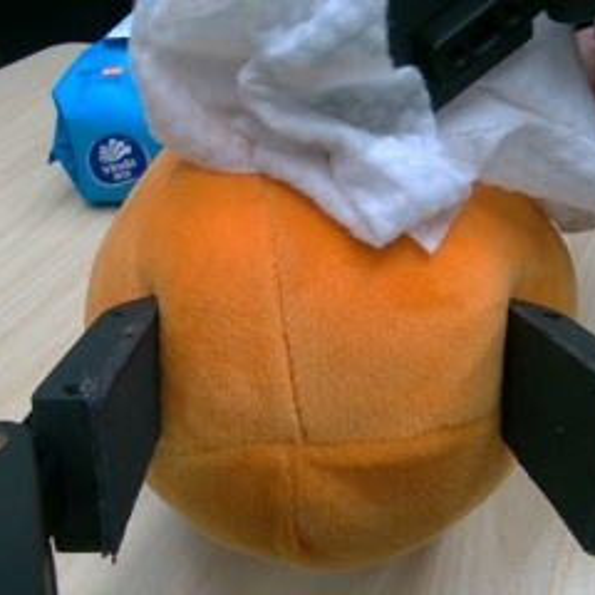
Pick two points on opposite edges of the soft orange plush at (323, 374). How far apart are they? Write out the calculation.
Real span ≈ 6.5 cm
Endpoints: (303, 563), (339, 227)
Span in the image = √((339 - 303)² + (563 - 227)²) = 338 px
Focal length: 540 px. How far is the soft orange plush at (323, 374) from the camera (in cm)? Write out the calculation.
Distance = focal length × real span / span in the image = 540 × 6.5 / 338 = 10.4 cm
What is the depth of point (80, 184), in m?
0.305
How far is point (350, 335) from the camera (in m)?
0.097
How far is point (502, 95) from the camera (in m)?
0.095
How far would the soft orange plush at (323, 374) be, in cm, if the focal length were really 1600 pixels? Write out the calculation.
Distance = focal length × real span / span in the image = 1600 × 6.5 / 338 = 30.8 cm
